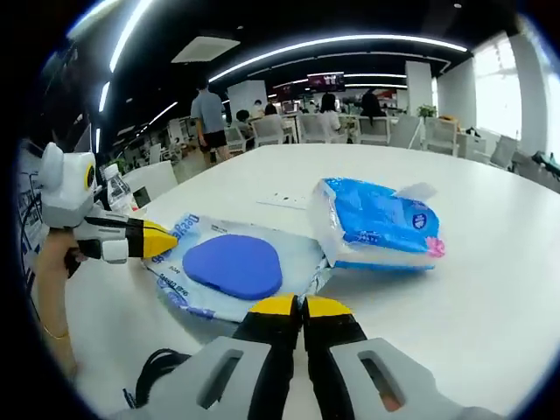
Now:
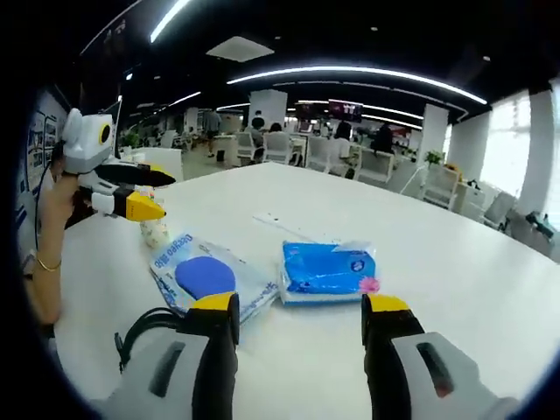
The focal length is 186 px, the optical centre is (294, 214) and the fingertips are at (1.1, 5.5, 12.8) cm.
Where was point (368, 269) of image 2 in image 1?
[431, 227]
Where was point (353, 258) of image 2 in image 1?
[414, 210]
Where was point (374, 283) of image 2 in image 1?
[438, 244]
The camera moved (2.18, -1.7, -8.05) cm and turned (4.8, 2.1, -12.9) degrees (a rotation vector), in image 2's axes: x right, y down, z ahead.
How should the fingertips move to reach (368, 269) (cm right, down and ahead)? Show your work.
Same point in image 1: (431, 227)
Lens distortion: too large to triangulate
Depth ~ 24.3 cm
Right of the camera ~ 10.6 cm
Down from the camera ~ 8.0 cm
From the fingertips = (right, down, depth) - fingertips = (10.6, 8.0, 24.3) - (1.1, 5.5, 12.8) = (9.5, 2.5, 11.5) cm
Between the fingers? no
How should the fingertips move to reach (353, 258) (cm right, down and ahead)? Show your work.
Same point in image 1: (414, 210)
Lens distortion: too large to triangulate
Depth ~ 25.0 cm
Right of the camera ~ 8.4 cm
Down from the camera ~ 6.3 cm
From the fingertips = (right, down, depth) - fingertips = (8.4, 6.3, 25.0) - (1.1, 5.5, 12.8) = (7.3, 0.8, 12.2) cm
Between the fingers? no
